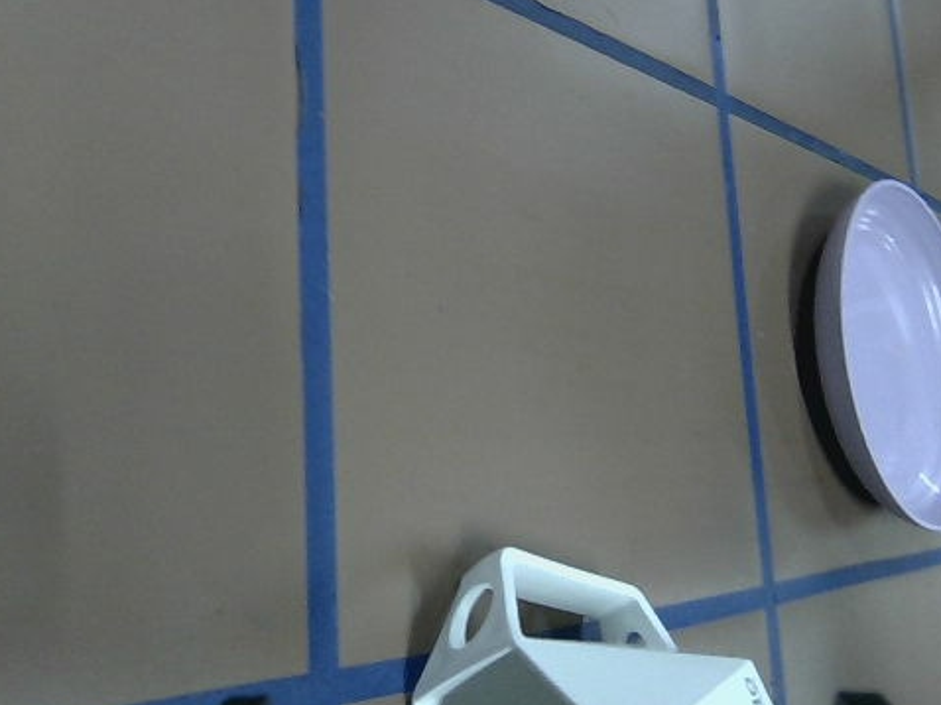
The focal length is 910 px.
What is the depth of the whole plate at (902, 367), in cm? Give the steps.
Real span ≈ 19.0 cm
Opposite edges: (874, 184), (927, 527)
Span in pixels = √((927 - 874)² + (527 - 184)²) = 347 px
Depth = focal length · real span / span in pixels = 910 · 19.0 / 347 = 49.8 cm
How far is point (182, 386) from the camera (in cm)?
23.2
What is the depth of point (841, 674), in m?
0.449
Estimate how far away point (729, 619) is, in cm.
38.9
